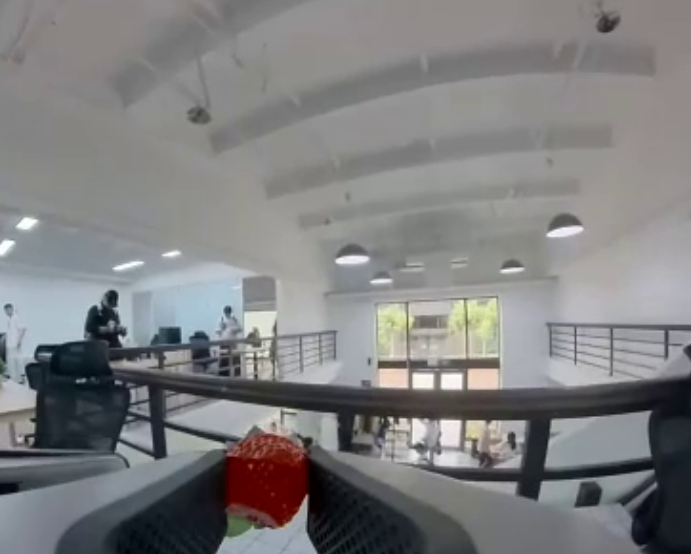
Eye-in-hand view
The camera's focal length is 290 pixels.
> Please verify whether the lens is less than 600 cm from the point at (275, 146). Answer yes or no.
yes
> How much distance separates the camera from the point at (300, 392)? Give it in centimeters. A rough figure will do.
83 cm
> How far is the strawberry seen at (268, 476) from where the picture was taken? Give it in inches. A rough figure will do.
3 in
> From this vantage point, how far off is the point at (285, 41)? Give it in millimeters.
2257 mm
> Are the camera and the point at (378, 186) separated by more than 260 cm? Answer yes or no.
yes
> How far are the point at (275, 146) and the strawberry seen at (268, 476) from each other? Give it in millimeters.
4333 mm
